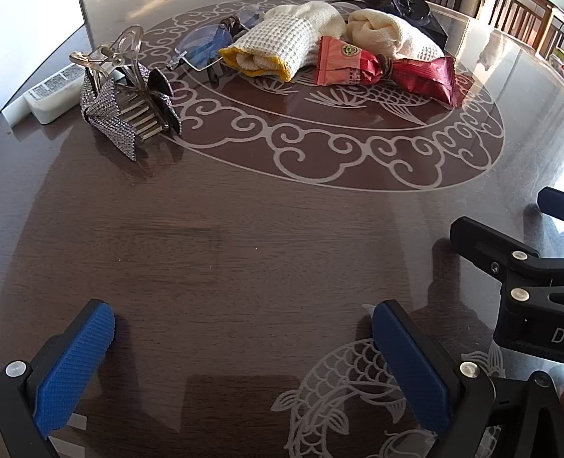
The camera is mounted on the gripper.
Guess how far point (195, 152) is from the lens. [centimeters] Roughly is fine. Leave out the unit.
16
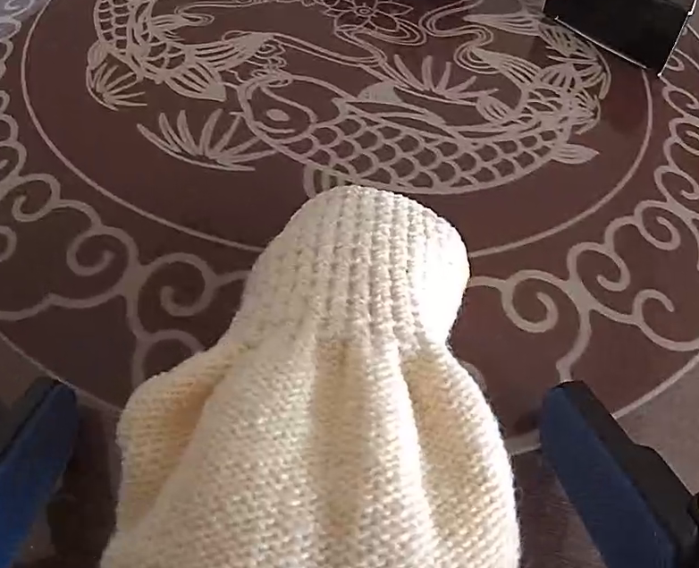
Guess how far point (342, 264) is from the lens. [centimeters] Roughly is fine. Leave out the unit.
10
